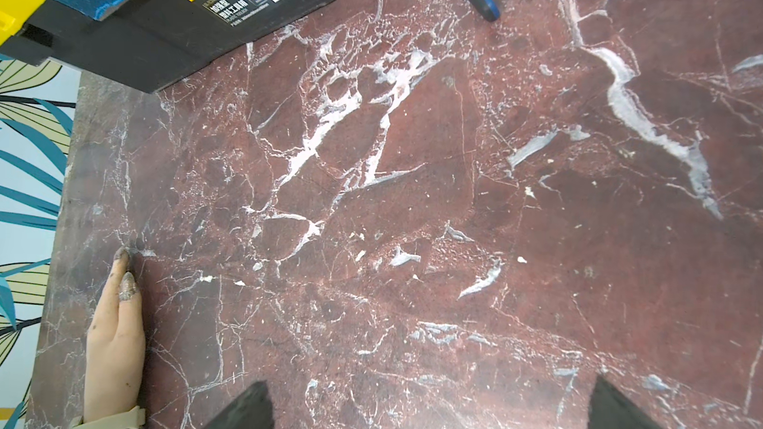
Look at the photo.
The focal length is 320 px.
[INFO] gripper line to the beige strap, vertical (wrist cam): down by 0.225 m
[INFO] lateral gap from the fingertips to the beige strap: left by 0.303 m
[INFO] the beige strap depth along approach from the gripper tips: 0.132 m
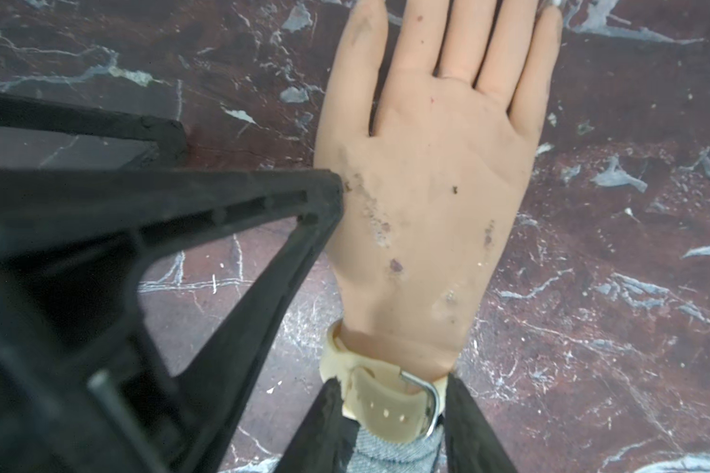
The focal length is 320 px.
[INFO] gripper line to the thin cream rubbery wristwatch, vertical (wrist cam): down by 0.013 m
[INFO] the thin cream rubbery wristwatch depth along approach from the gripper tips: 0.007 m
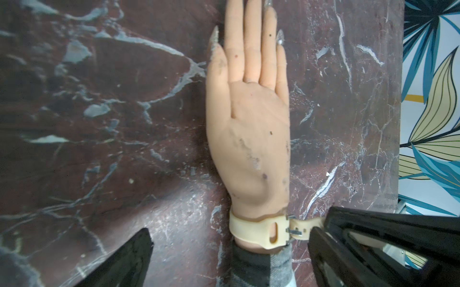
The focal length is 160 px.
[INFO] the beige strap at (251, 231) depth along approach from the gripper tips: 0.016 m
